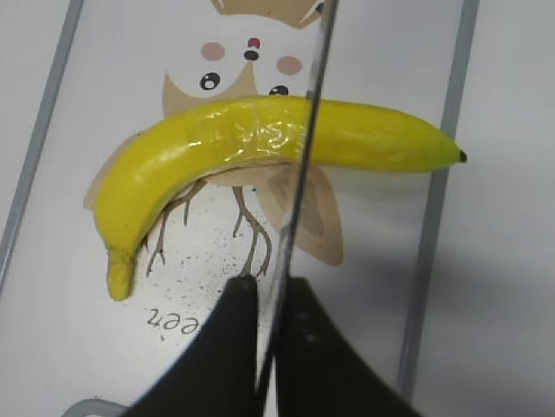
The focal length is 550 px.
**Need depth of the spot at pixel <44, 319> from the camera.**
approx. 287 millimeters

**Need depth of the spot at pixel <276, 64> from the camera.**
approx. 291 millimeters

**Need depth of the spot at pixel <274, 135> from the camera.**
approx. 255 millimeters

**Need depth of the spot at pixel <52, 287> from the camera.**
approx. 288 millimeters

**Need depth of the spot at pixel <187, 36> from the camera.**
approx. 295 millimeters

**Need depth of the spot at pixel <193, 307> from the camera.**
approx. 283 millimeters

